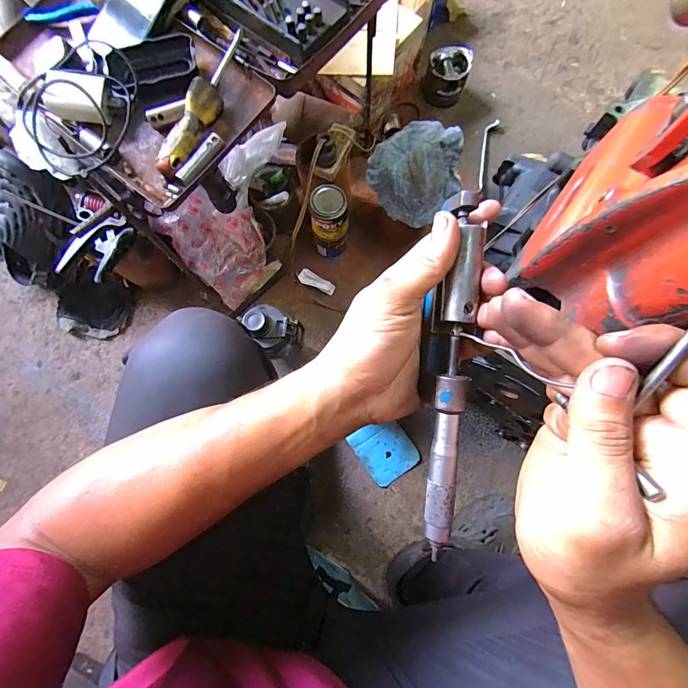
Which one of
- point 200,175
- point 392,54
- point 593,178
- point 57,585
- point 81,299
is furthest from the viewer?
point 81,299

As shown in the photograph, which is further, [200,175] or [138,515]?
[200,175]

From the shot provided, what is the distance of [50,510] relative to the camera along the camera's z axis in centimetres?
23.7

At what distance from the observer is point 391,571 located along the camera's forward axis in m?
0.64

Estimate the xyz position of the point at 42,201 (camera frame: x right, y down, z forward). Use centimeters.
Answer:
(-52.1, -24.7, 63.2)

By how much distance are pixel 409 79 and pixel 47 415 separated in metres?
1.08

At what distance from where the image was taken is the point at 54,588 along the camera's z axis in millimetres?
203

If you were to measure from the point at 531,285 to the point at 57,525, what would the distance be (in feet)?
1.41

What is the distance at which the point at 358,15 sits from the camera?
1.489 feet

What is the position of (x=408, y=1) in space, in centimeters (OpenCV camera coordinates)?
(12.8, -68.0, 72.5)

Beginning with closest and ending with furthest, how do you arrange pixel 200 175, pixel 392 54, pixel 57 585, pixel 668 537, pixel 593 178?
pixel 668 537 < pixel 57 585 < pixel 593 178 < pixel 200 175 < pixel 392 54

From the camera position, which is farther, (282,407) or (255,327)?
(255,327)

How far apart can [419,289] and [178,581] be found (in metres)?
0.37

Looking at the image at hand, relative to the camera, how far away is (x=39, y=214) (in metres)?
0.64

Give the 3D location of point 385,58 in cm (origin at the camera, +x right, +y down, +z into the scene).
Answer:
(7.8, -53.4, 68.3)

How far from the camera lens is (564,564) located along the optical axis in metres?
0.14

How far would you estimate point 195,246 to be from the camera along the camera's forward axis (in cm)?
66.5

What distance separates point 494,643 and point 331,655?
0.16m

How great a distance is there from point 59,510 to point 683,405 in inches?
13.33

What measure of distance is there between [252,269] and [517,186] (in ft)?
1.75

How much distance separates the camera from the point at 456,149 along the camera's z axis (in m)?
0.59

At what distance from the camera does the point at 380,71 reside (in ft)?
2.23

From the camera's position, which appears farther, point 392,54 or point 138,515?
point 392,54
